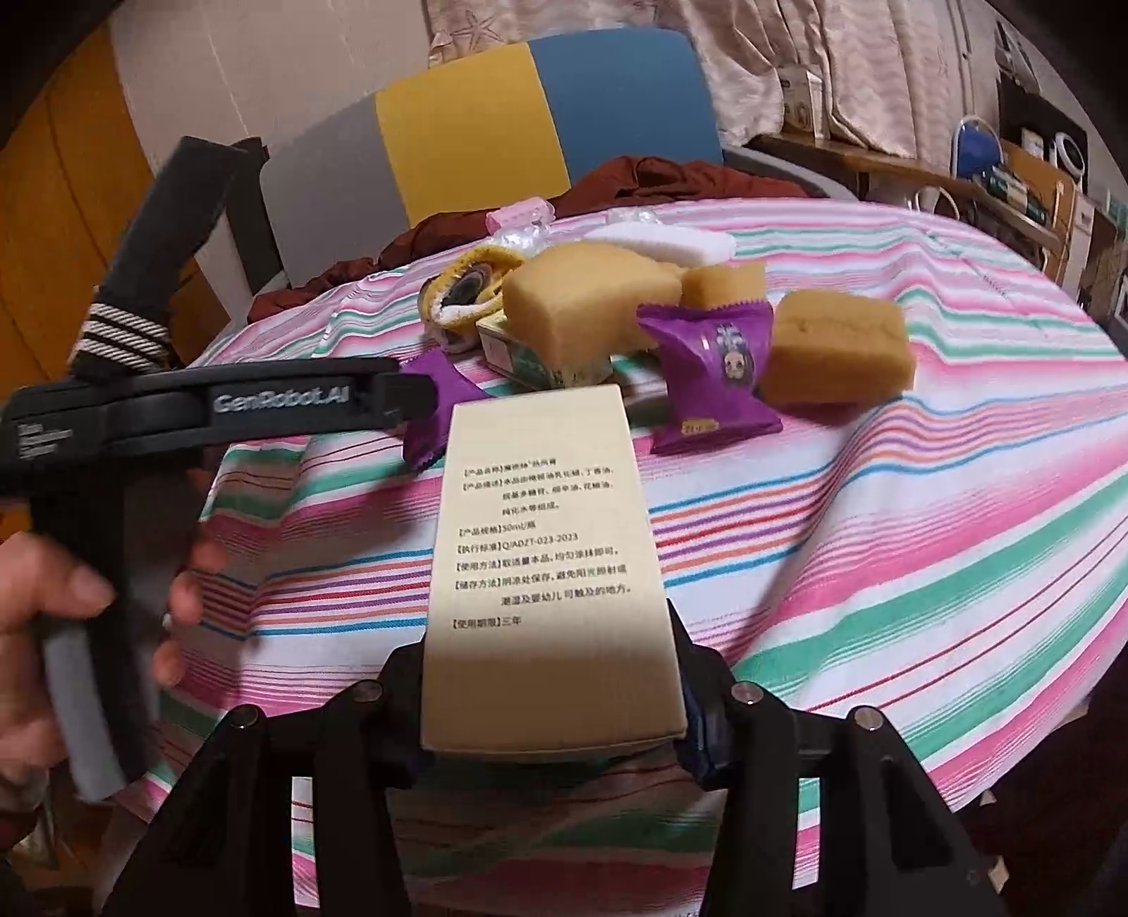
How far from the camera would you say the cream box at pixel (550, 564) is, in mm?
89 mm
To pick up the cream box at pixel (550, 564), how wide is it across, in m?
0.048 m
